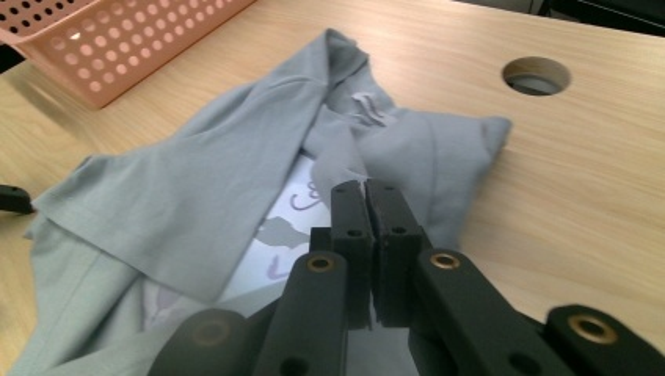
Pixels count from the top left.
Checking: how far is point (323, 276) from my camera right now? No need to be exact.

67 millimetres

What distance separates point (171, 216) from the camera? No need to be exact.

228 millimetres

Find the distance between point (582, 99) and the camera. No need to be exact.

248 millimetres

